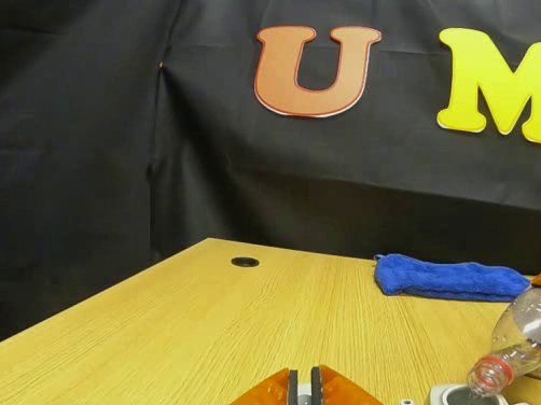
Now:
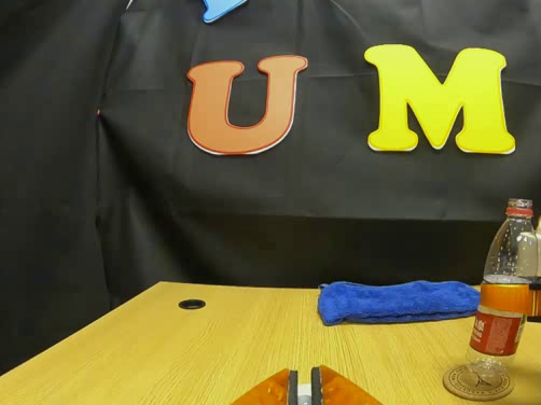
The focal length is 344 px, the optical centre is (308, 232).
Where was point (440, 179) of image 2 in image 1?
[504, 164]
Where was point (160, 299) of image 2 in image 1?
[210, 255]
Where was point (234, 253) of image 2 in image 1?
[289, 217]
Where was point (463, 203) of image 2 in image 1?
[524, 190]
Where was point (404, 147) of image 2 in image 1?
[472, 128]
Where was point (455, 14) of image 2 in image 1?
[527, 9]
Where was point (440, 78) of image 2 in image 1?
[511, 66]
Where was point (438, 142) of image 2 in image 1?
[505, 128]
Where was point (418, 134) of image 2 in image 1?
[487, 117]
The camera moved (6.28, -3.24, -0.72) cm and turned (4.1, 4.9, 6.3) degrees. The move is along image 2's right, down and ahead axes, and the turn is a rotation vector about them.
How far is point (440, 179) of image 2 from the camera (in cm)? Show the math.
Match in image 1: (504, 164)
Lens distortion: too large to triangulate
Estimated depth ~ 70.6 cm
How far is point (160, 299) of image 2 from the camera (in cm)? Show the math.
Match in image 1: (210, 255)
Lens distortion: too large to triangulate
Estimated depth ~ 63.3 cm
